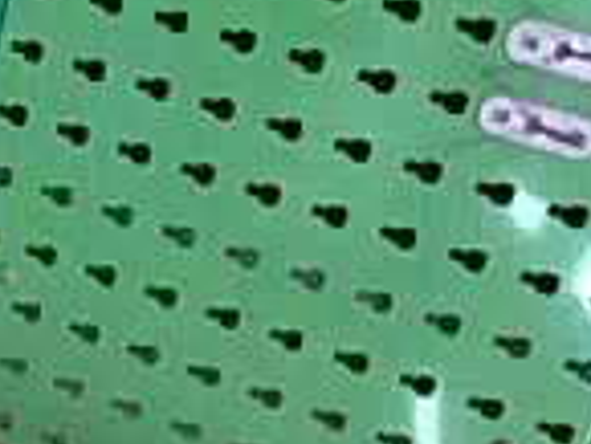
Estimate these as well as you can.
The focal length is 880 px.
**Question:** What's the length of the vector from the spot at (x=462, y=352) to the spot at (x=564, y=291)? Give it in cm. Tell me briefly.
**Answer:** Around 8.0 cm, point to point.

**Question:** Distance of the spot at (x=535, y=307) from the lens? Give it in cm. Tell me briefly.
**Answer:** It's 65.7 cm away.

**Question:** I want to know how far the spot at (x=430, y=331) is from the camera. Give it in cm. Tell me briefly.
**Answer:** About 66.6 cm from the camera.

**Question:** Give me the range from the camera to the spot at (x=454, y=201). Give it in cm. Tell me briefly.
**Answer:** The camera is 64.4 cm from the spot at (x=454, y=201).

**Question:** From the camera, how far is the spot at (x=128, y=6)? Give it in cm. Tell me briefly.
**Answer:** The depth is 62.8 cm.

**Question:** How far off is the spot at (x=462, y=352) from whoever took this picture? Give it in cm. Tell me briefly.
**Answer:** Maybe 66.9 cm.

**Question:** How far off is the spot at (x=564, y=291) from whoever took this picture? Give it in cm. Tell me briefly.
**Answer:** Roughly 65.3 cm from the viewpoint.

